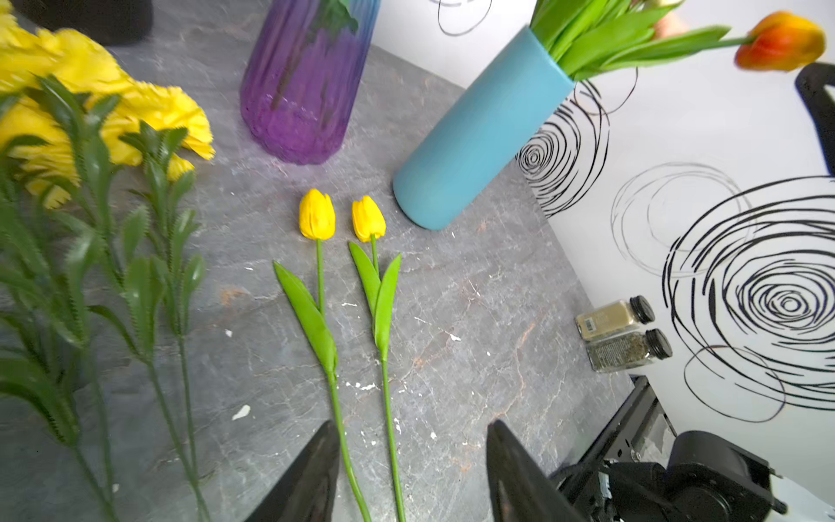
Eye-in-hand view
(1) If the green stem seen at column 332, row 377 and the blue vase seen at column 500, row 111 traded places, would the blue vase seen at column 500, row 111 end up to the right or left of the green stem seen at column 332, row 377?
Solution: left
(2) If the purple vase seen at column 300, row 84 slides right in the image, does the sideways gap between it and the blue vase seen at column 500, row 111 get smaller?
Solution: yes
